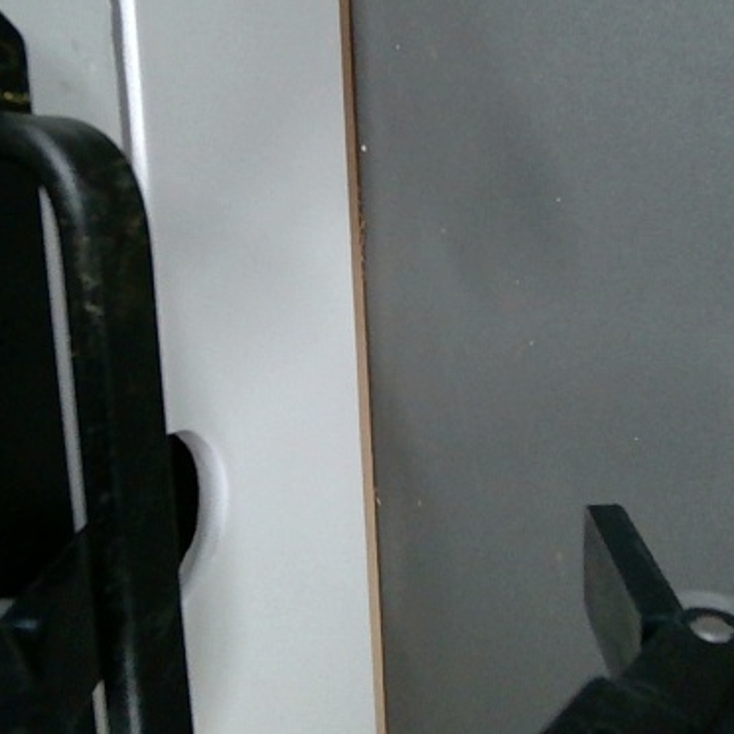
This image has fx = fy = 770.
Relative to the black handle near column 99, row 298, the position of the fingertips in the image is lower.
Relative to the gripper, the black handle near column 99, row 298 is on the left.
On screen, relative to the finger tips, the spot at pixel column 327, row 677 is lower.
